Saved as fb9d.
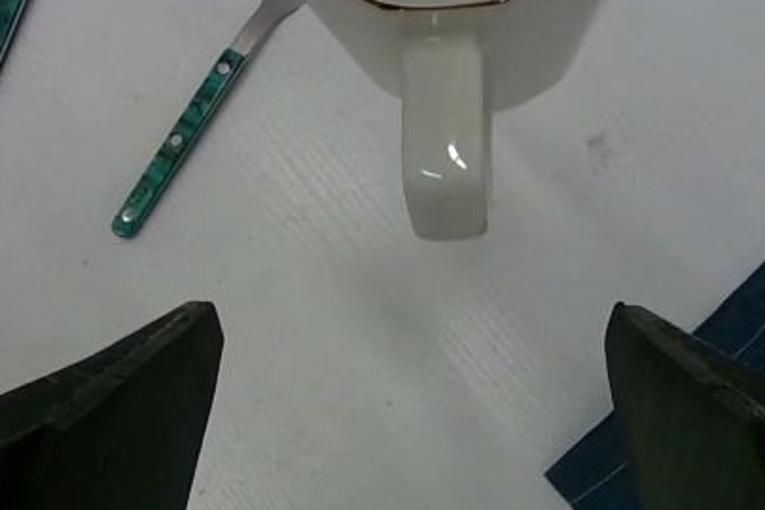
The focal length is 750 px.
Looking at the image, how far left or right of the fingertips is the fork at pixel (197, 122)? My estimate is 4.4in left.
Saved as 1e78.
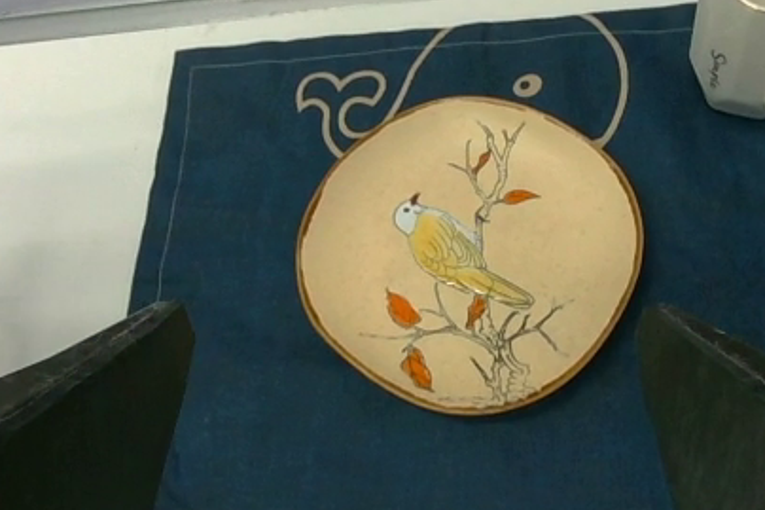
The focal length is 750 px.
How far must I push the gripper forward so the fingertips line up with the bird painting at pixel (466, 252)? Still 7.7in.
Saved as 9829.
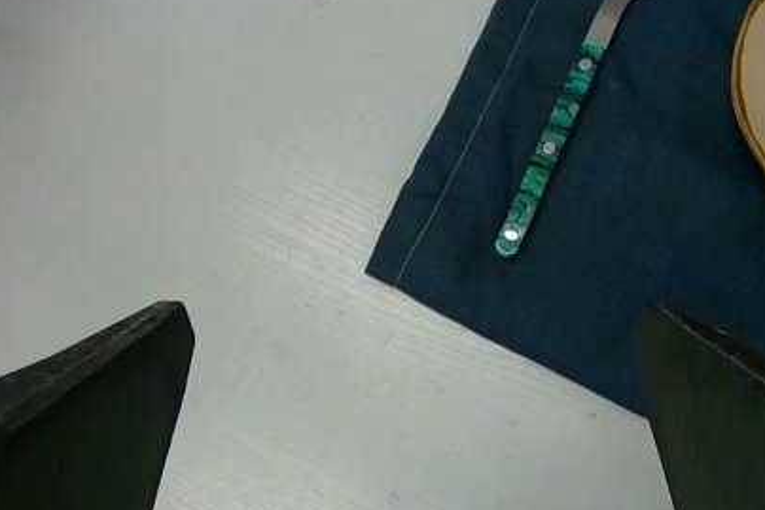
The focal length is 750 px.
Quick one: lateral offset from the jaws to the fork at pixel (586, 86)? 3.3in right to line up with the fork at pixel (586, 86).
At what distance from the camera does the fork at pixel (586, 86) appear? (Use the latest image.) Somewhere near 14.3in.
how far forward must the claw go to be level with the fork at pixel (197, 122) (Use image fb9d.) The fork at pixel (197, 122) is 8.3in ahead.
